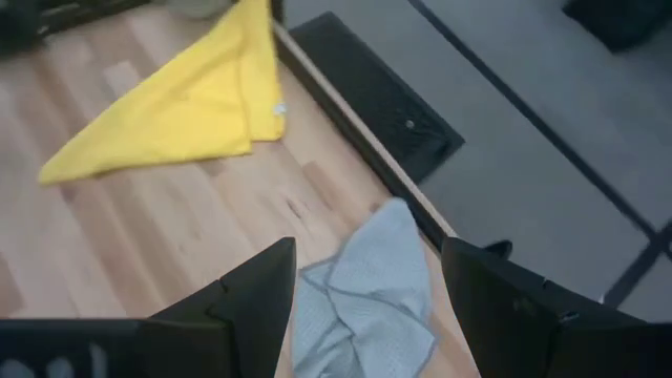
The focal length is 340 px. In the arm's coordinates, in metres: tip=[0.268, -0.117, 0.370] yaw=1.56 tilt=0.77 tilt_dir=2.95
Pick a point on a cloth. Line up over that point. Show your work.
Cloth: pixel (362, 336)
Where the gripper would land: (295, 313)
Gap right in the image ~ 0.088 m
Gap up in the image ~ -0.028 m
Image right, in the arm's axes = (cos(yaw), sin(yaw)) = (cos(1.56), sin(1.56)) = (0.011, 1.000)
Image up, in the arm's axes = (-sin(yaw), cos(yaw)) = (-1.000, 0.011)
Move = gap right * image right + gap up * image up = 0.088 * (0.011, 1.000) + (-0.028) * (-1.000, 0.011) = (0.029, 0.088) m
New position = tip + move = (0.268, -0.117) + (0.029, 0.088) = (0.297, -0.029) m
Distance to move = sqrt(0.029**2 + 0.088**2) = 0.093 m
Already lined up (within 0.02 m)? 0.093 >= 0.02, so no
